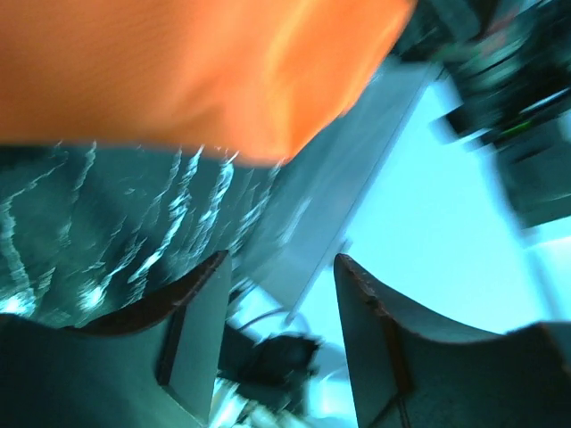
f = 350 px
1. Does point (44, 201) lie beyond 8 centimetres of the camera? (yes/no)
yes
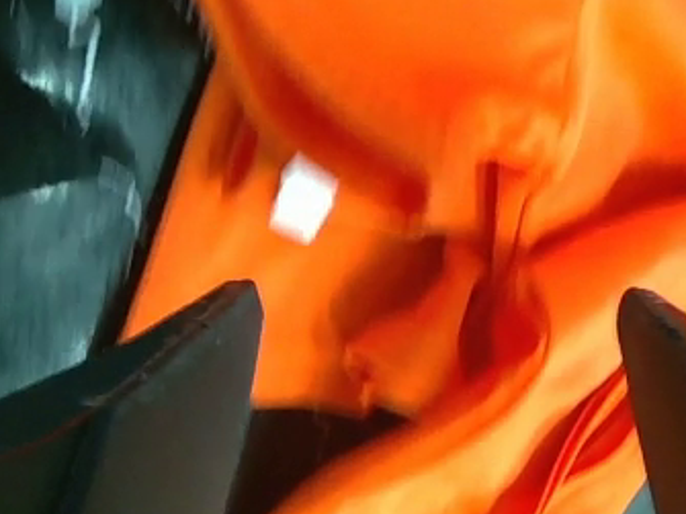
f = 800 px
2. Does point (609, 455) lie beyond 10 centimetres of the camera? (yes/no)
yes
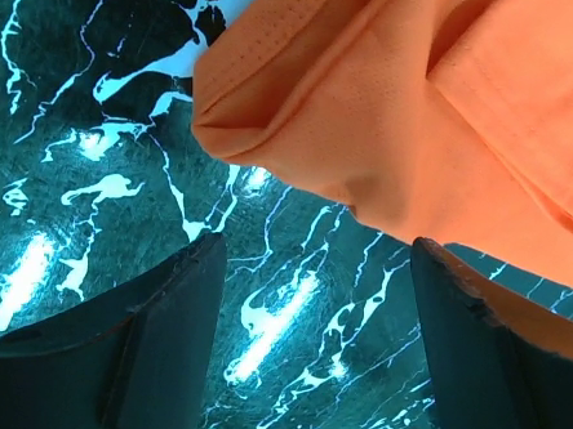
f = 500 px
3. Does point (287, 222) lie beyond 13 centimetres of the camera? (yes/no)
yes
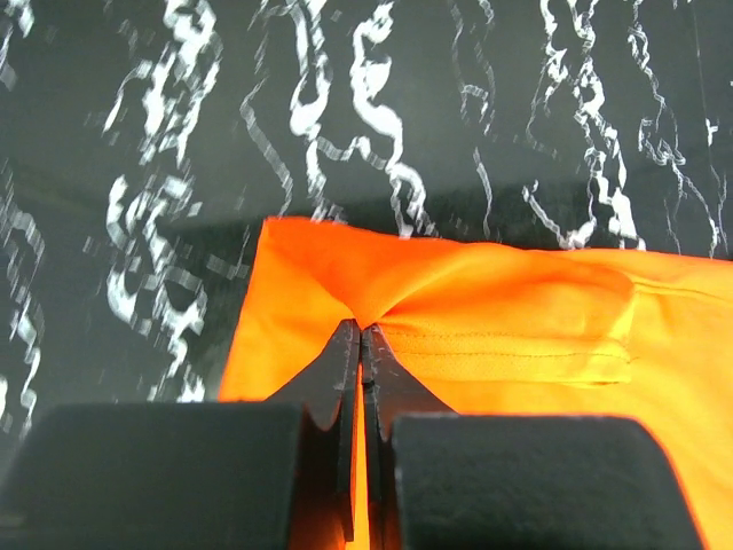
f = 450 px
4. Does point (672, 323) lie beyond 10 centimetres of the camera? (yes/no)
yes
